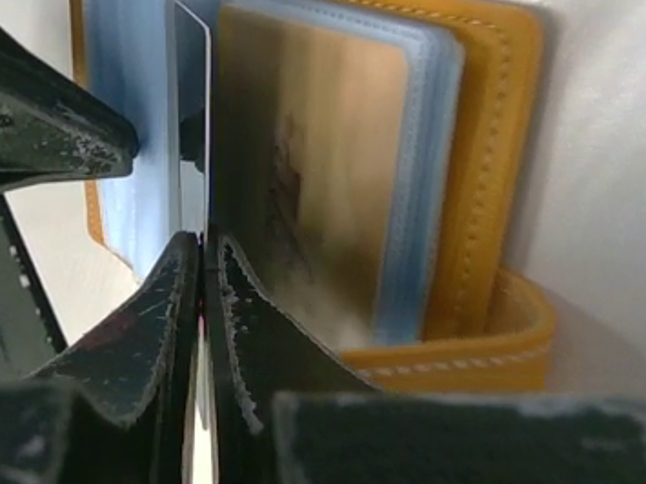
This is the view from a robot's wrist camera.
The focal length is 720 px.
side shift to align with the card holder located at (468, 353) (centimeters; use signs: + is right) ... +3.7
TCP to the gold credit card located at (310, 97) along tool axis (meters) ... 0.014
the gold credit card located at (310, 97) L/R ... right
